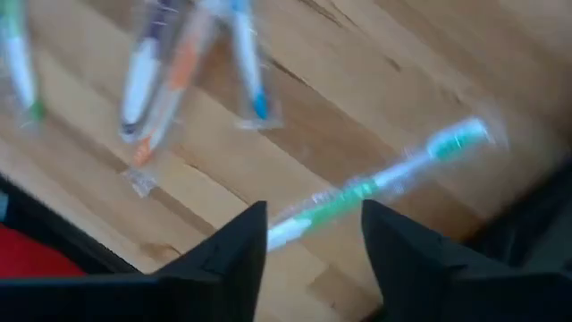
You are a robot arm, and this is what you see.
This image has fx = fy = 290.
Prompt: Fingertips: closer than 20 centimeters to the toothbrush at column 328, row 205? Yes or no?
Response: yes

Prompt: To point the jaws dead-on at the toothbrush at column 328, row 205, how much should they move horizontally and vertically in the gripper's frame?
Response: 1.4 centimeters to the right, 4.1 centimeters down

